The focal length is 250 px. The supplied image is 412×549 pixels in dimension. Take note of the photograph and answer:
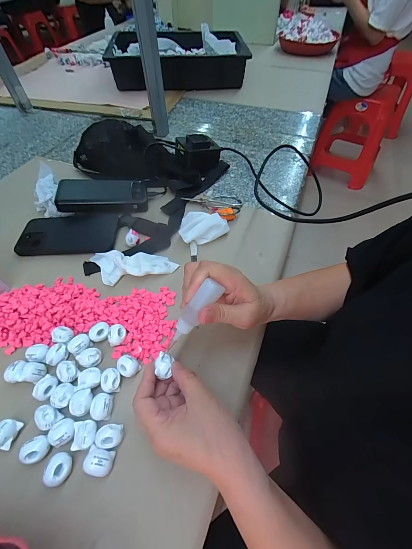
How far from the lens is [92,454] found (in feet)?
0.785

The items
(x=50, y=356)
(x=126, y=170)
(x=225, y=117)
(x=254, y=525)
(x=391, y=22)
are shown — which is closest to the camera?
(x=254, y=525)

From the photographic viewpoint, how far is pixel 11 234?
1.632 ft

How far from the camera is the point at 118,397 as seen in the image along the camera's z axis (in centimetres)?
28.4

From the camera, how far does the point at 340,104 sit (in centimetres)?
149.6

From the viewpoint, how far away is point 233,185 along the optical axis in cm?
52.9

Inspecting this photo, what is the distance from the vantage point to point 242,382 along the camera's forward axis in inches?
11.52

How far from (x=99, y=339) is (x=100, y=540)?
18.4 centimetres

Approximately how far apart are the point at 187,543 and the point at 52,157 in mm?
739

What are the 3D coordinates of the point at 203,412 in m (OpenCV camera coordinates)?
(-0.003, 0.125, 0.228)

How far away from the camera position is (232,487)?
8.01 inches

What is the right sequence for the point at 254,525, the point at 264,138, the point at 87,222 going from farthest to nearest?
the point at 264,138 → the point at 87,222 → the point at 254,525

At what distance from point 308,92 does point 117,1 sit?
5.189ft

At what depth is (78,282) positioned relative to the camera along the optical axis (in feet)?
1.253

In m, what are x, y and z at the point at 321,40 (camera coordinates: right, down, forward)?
(0.487, -0.989, 1.066)

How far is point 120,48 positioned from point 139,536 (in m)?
1.250

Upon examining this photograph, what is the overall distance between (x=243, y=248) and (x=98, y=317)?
24.2cm

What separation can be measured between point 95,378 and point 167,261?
0.610ft

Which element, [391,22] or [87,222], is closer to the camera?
[87,222]

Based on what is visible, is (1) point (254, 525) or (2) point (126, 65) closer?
(1) point (254, 525)

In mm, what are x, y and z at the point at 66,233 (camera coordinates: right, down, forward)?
(-243, -71, 438)

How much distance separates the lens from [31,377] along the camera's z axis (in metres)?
0.285

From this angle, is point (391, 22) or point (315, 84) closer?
point (315, 84)
